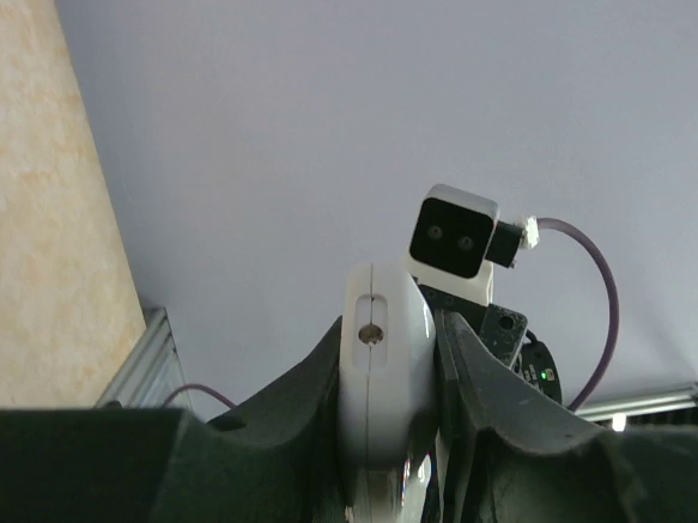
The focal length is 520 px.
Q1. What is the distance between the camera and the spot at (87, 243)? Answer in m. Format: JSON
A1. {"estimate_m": 0.634}

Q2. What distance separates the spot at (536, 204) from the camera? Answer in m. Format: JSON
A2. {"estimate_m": 0.780}

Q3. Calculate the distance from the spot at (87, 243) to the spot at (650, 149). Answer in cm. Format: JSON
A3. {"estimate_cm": 79.2}

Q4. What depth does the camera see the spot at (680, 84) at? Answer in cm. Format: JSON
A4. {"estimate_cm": 71.6}

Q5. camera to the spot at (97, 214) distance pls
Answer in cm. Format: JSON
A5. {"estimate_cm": 66.4}

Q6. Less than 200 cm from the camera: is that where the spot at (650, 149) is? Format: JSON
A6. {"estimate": true}

